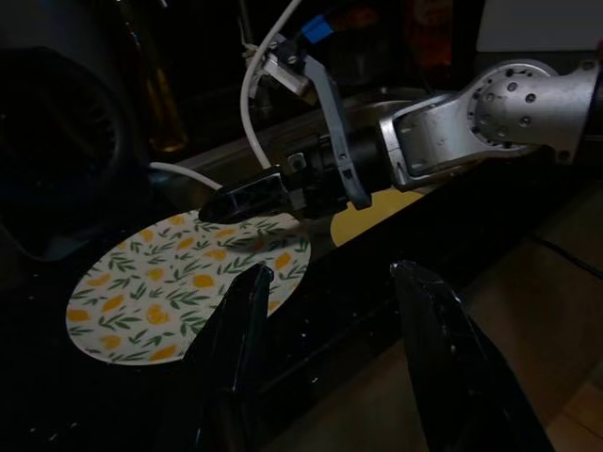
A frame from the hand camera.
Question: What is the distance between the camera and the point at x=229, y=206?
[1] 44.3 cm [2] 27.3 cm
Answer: 2

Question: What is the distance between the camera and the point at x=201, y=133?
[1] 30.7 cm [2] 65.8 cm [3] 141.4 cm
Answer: 2

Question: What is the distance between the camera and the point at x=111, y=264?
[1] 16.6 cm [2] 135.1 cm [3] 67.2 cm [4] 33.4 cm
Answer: 4

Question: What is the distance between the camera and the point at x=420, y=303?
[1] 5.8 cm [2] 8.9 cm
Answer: 2

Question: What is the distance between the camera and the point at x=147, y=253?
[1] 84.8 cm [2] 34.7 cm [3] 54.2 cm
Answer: 2

